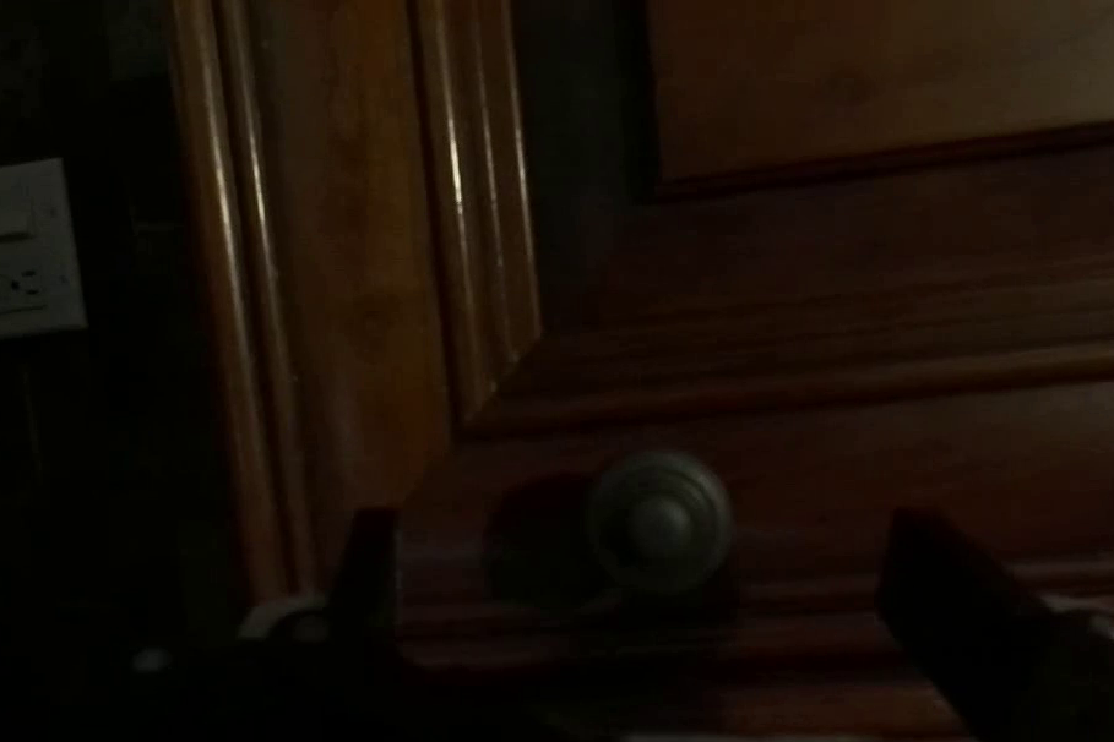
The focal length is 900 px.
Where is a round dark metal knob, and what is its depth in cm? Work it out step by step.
Position in the image: (661, 518)
Edges: (587, 523), (732, 523)
Apparent span = 732 - 587 = 145 px
Real span ≈ 2.6 cm
Depth = focal length × real span / apparent span = 900 × 2.6 / 145 = 16.1 cm
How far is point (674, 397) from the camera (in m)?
0.188
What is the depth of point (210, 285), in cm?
19.8
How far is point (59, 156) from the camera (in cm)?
60.1
